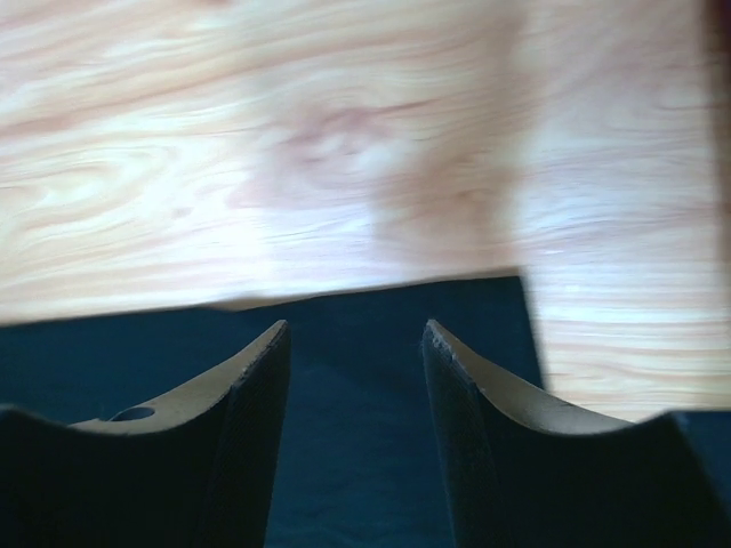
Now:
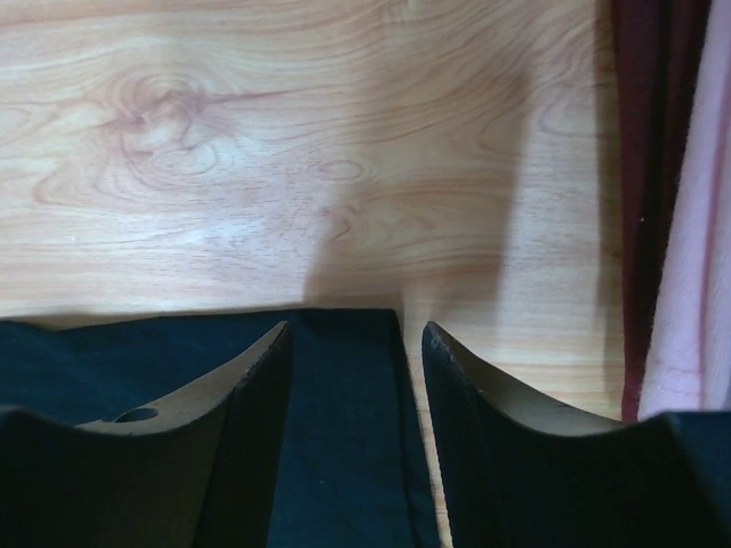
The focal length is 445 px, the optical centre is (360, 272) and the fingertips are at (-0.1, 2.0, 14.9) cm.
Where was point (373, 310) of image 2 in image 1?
[504, 278]
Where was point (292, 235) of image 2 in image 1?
[434, 218]
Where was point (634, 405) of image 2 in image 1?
out of view
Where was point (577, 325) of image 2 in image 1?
[700, 282]
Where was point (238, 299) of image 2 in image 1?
[387, 276]
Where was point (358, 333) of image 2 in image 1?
[490, 301]
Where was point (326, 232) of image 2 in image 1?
[463, 213]
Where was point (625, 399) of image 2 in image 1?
out of view
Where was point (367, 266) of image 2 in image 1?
[498, 240]
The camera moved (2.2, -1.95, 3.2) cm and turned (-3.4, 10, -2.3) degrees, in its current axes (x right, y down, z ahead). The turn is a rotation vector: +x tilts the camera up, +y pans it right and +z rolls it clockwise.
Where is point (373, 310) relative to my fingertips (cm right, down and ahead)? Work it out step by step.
Same point in image 1: (504, 278)
Lens distortion: small
Corrected for the turn = (504, 278) rotated by (3.4, -10, 2.3) degrees = (422, 256)
Parallax in y = 256 - 310 = -54 px
Pixels from centre = 256 - 272 = -16 px
Depth = (focal length × move down - pixels from centre × move ahead) / parallax = (445 × (-1.95) - (-16) × 3.2) / (-54) = (-867.75 - (-51.2)) / (-54) = -816.55 / (-54) = 15.1 cm
Right of the camera = (x - centre x) × depth / focal length = (373 - 360) × 15.1 / 445 = 0.4 cm
Down from the camera = (y - centre y) × depth / focal length = (310 - 272) × 15.1 / 445 = 1.3 cm
From the fingertips = (right, down, depth) - fingertips = (0.4, 1.3, 15.1) - (-0.1, 2.0, 14.9) = (0.5, -0.7, 0.2) cm
Between the fingers? maybe
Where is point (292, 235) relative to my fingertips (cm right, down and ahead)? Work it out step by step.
Same point in image 1: (434, 218)
Lens distortion: small
Corrected for the turn = (434, 218) rotated by (3.4, -10, 2.3) degrees = (359, 193)
Parallax in x = 359 - 292 = 67 px
Pixels from centre = 359 - 360 = -1 px
Depth = (focal length × move right - pixels from centre × move ahead) / parallax = (445 × 2.2 - (-1) × 3.2) / 67 = (979 - (-3.2)) / 67 = 982.2 / 67 = 14.7 cm
Right of the camera = (x - centre x) × depth / focal length = (292 - 360) × 14.7 / 445 = -2.2 cm
Down from the camera = (y - centre y) × depth / focal length = (235 - 272) × 14.7 / 445 = -1.2 cm
From the fingertips = (right, down, depth) - fingertips = (-2.2, -1.2, 14.7) - (-0.1, 2.0, 14.9) = (-2.1, -3.2, -0.2) cm
Between the fingers? no
